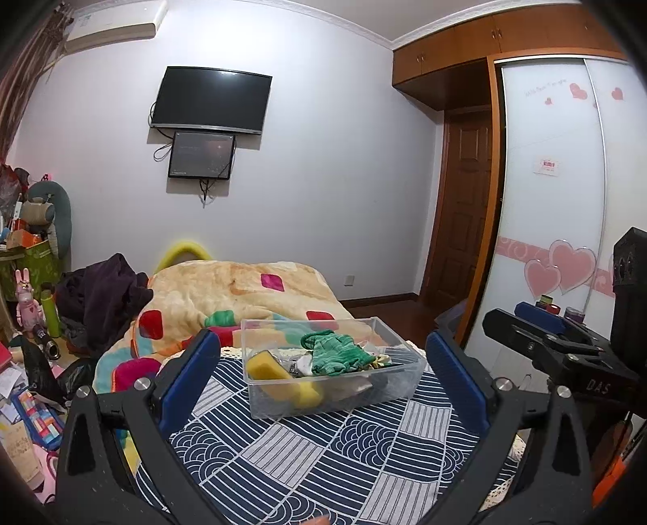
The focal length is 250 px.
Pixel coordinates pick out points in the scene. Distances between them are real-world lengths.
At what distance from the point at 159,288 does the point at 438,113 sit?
9.052 ft

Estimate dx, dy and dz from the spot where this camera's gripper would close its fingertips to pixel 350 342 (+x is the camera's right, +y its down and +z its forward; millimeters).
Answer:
(36, 75, 193)

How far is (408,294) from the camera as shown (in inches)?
98.74

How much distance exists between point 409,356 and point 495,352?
119.3 cm

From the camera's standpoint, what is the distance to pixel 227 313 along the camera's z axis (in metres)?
0.669

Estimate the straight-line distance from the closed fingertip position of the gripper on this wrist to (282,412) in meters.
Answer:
0.218

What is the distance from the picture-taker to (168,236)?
135.5cm

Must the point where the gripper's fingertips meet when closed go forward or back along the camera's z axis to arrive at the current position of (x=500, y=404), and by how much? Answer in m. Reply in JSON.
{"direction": "back", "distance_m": 0.075}

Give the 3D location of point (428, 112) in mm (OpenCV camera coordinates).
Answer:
(1053, -1513, 2027)

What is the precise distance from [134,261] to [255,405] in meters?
1.541

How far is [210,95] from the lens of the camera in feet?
3.805

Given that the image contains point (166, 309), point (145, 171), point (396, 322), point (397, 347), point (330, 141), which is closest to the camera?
point (397, 347)

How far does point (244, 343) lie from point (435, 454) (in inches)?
11.87

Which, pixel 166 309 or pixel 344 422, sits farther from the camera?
pixel 166 309

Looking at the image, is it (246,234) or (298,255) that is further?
(298,255)

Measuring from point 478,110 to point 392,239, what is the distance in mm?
1550

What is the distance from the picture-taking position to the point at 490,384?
0.066 metres

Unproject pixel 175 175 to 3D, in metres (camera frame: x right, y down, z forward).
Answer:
(-0.878, -0.508, 1.223)

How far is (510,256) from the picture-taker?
1.086 m

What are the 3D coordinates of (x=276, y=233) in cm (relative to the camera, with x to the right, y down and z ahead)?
(-32.9, -19.6, 169.6)

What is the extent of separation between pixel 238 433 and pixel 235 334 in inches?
12.29

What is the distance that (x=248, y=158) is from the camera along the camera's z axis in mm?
1464

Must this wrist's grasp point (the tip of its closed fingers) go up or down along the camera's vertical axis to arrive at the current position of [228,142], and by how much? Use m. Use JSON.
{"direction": "up", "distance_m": 0.756}

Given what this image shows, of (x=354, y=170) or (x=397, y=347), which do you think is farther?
(x=354, y=170)

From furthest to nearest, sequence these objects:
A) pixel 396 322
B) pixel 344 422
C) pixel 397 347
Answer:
pixel 396 322, pixel 397 347, pixel 344 422

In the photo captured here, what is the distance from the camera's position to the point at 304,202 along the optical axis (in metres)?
1.727

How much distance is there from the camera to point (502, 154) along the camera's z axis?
3.443 feet
